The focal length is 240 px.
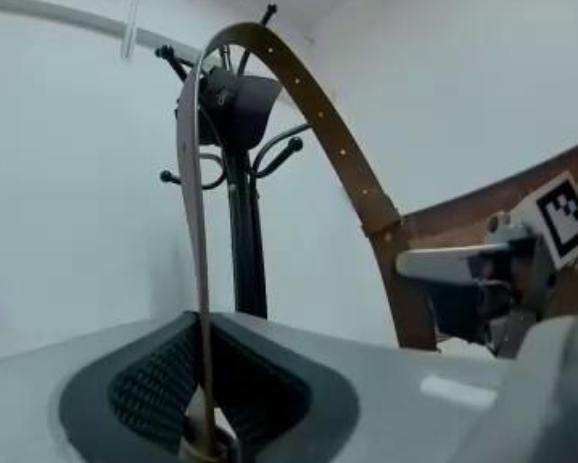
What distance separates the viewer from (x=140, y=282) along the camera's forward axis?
22.56 inches

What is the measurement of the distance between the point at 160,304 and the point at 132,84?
0.762 metres

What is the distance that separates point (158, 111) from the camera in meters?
0.697

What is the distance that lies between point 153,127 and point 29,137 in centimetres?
39.9

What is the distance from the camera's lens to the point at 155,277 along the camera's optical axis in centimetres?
60.7

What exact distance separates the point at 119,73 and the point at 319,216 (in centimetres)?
108.3

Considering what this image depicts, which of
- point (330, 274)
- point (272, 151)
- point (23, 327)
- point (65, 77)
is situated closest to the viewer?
point (23, 327)

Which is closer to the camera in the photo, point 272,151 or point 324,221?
point 272,151

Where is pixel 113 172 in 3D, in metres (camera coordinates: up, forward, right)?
(0.162, 0.553, -0.491)

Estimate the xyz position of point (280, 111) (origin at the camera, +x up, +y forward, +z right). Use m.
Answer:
(0.659, 1.275, -0.016)

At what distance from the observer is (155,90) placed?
2.293 ft

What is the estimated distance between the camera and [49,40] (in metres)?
0.391

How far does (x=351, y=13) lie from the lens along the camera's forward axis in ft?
5.203

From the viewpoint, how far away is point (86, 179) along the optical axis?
1.607 ft

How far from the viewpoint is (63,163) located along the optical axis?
17.43 inches

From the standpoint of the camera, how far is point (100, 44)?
541 millimetres

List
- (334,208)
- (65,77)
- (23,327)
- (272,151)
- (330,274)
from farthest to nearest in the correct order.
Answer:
(334,208) > (330,274) > (272,151) > (65,77) > (23,327)

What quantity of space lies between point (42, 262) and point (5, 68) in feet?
2.095

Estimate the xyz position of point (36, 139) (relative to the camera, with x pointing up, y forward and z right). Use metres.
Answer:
(0.239, 0.383, -0.658)

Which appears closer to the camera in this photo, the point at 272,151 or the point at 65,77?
the point at 65,77

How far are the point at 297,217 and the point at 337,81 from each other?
50.61 inches

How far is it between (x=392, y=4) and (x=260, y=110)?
1925mm

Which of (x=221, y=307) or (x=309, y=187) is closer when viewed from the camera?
(x=221, y=307)
